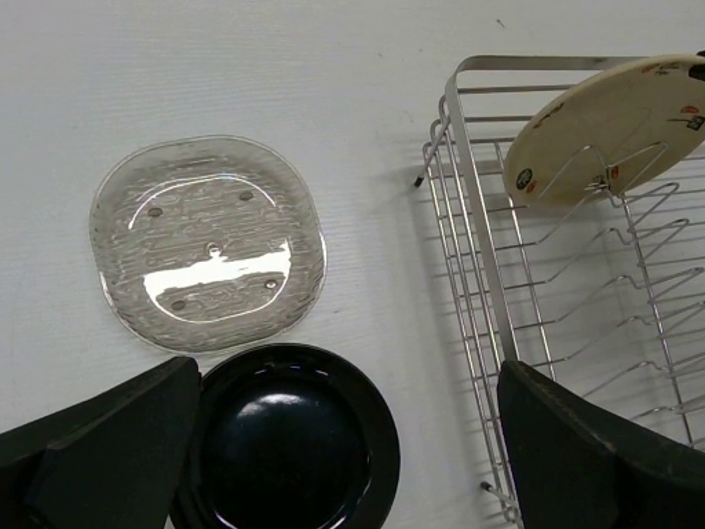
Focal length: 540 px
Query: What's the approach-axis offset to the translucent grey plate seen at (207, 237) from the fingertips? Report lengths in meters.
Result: Looks like 0.192 m.
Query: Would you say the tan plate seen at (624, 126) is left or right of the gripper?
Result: Right!
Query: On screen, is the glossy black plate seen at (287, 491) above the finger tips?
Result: No.
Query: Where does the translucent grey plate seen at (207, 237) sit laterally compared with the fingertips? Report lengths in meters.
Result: 0.104 m left, roughly.
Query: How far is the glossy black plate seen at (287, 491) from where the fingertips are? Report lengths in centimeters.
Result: 22.5 cm, roughly.
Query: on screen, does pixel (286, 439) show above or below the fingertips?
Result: In the picture, pixel (286, 439) is below the fingertips.
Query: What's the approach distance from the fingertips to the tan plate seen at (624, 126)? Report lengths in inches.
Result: Roughly 10.1 in.
